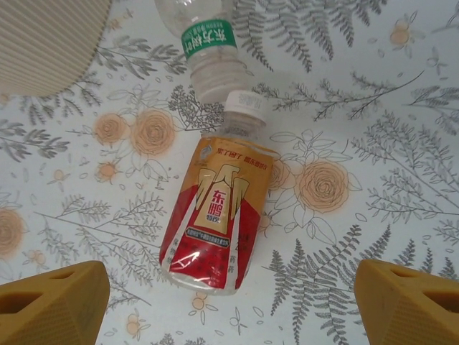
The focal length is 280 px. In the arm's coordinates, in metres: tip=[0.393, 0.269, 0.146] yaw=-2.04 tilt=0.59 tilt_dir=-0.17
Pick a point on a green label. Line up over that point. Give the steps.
Green label: pixel (206, 36)
Spot straight below the gripper: (258, 238)
Error right in the image ≈ -0.035 m
Error up in the image ≈ 0.139 m
Image right, in the arm's axes = (cos(yaw), sin(yaw)) = (cos(-2.04), sin(-2.04)) = (-0.452, -0.892)
Image up, in the arm's axes = (-sin(yaw), cos(yaw)) = (0.892, -0.452)
Move = error right × image right + error up × image up = -0.035 × (-0.452, -0.892) + 0.139 × (0.892, -0.452) = (0.140, -0.032) m
Goal = tip + move = (0.393, 0.269) + (0.140, -0.032) = (0.533, 0.237) m
Distance to move = √(0.140² + (-0.032)²) = 0.144 m
Lined up before the move (within 0.02 m)? 0.144 ≥ 0.02, so no
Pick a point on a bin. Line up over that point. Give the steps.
Bin: pixel (43, 43)
Spot straight below the gripper: (258, 238)
Error right in the image ≈ -0.157 m
Error up in the image ≈ 0.142 m
Image right, in the arm's axes = (cos(yaw), sin(yaw)) = (cos(-2.04), sin(-2.04)) = (-0.452, -0.892)
Image up, in the arm's axes = (-sin(yaw), cos(yaw)) = (0.892, -0.452)
Move = error right × image right + error up × image up = -0.157 × (-0.452, -0.892) + 0.142 × (0.892, -0.452) = (0.198, 0.076) m
Goal = tip + move = (0.393, 0.269) + (0.198, 0.076) = (0.591, 0.345) m
Distance to move = √(0.198² + 0.076²) = 0.212 m
Lined up before the move (within 0.02 m)? 0.212 ≥ 0.02, so no
